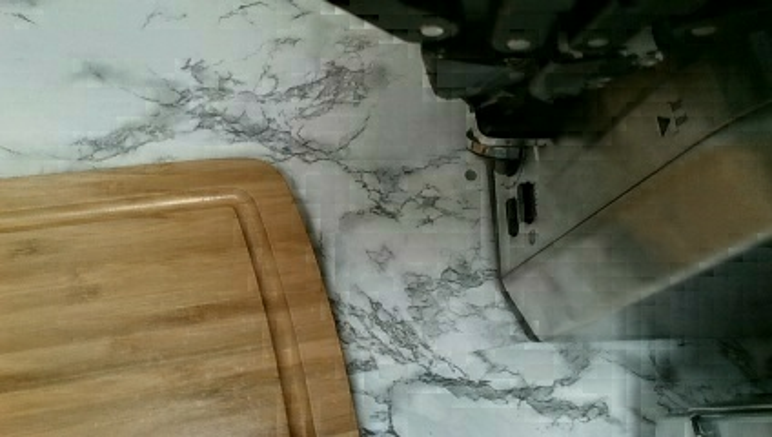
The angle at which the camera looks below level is 69 deg.
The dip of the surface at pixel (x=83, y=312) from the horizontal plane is 1 deg.
